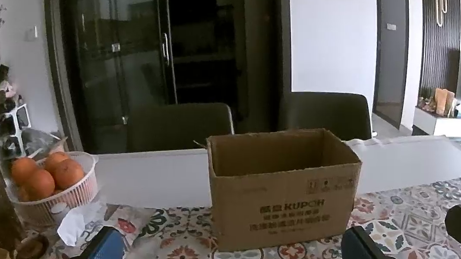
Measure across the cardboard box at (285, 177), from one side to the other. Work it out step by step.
Physical span ≈ 20.4 cm
Edge pixels: (282, 131), (290, 243)
Span in pixels = √((290 - 282)² + (243 - 131)²) = 112 px
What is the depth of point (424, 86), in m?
2.29
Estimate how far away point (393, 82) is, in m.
3.15
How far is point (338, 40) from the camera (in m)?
1.43
